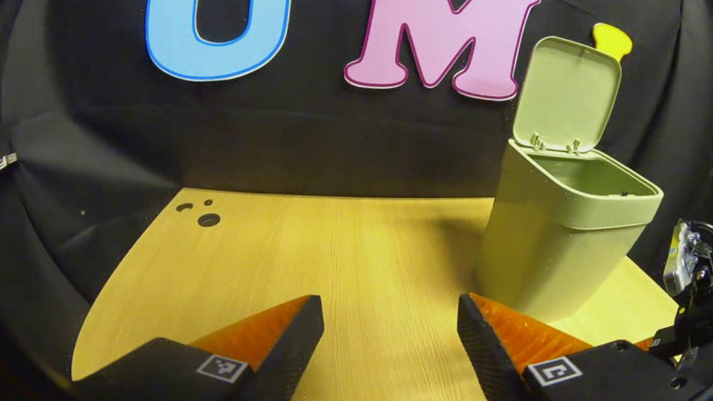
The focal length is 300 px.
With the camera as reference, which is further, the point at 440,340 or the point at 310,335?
the point at 440,340

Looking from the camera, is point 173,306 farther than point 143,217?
No

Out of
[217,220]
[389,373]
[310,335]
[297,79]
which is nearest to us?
[310,335]

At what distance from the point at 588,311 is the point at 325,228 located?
21.87 inches

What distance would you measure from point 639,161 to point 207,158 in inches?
48.01

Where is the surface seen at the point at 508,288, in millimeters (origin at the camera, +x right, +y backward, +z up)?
(212, -370, -151)

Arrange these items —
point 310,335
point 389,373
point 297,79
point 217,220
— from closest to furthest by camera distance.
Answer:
point 310,335 → point 389,373 → point 297,79 → point 217,220

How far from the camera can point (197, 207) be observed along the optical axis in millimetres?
624

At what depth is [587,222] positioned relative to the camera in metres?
0.255

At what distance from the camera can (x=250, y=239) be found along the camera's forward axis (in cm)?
55.8

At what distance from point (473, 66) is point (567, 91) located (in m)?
0.176

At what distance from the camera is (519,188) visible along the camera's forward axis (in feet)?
1.146

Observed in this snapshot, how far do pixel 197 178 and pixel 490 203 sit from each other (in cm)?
73.8

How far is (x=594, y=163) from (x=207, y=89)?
70.8 cm

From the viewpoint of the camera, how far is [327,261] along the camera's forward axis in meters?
0.526

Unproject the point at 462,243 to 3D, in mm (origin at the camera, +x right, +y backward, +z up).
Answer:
(219, -586, -105)

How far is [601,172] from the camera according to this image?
372mm

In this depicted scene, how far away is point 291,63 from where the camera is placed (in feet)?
1.436

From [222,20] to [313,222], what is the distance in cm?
47.8

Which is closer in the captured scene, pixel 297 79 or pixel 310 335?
pixel 310 335

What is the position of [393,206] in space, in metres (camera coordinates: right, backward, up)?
(0.087, -0.701, -0.018)

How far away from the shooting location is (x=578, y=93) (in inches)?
13.68

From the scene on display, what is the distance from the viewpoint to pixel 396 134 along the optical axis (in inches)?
21.97
